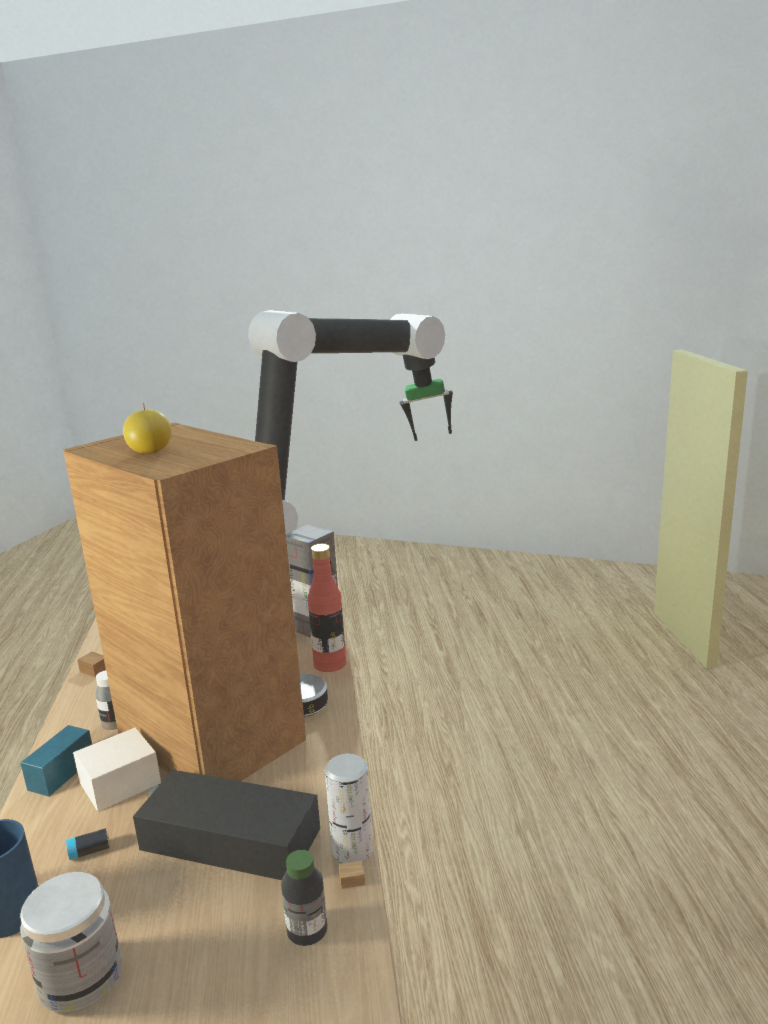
How far is the can at [349, 808] from the block at [351, 874]?
Answer: 3.1 in.
Can you estimate how wide the can at [349, 808] actually is?
Answer: 2.0 in.
Estimate the physical length of the can at [349, 808] from the picture.
Answer: 5.4 in.
Estimate depth: the block at [351, 874].
Answer: 38.4 in.
